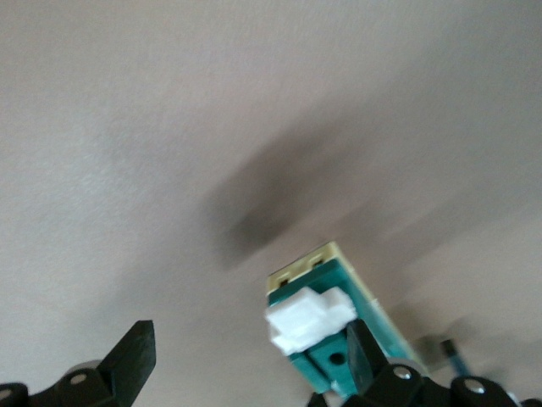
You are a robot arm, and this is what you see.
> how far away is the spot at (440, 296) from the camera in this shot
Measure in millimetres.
194 millimetres
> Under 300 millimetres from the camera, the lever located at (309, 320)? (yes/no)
yes
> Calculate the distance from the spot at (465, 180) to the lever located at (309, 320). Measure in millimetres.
104 millimetres
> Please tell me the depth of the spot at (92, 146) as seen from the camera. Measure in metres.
0.167 metres
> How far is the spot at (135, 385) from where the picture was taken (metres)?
0.127 metres
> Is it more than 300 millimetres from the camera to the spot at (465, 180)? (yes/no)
no
